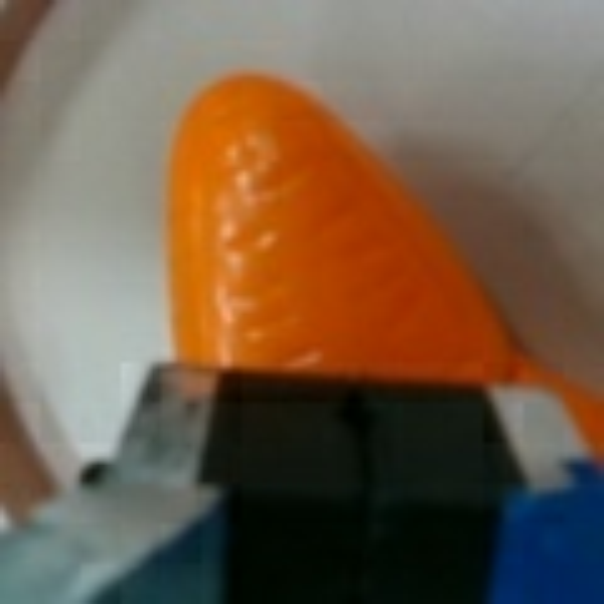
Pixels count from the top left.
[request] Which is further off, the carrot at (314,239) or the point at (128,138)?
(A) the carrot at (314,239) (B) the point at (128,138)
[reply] B
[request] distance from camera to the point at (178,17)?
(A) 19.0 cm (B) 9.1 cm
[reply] B
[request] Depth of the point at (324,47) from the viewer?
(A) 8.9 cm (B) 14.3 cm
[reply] A
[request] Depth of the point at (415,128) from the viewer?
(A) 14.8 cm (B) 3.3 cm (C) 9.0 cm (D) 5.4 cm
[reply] C
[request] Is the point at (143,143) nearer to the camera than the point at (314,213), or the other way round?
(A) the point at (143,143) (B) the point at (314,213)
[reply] B
